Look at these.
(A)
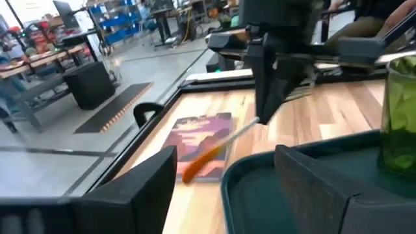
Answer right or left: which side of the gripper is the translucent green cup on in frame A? Right.
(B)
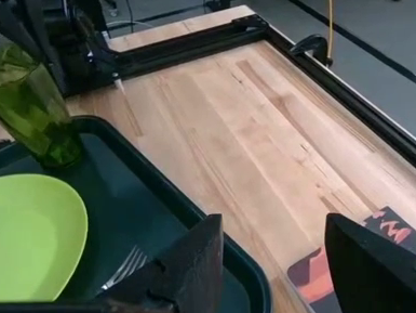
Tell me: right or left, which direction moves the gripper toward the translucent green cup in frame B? Left.
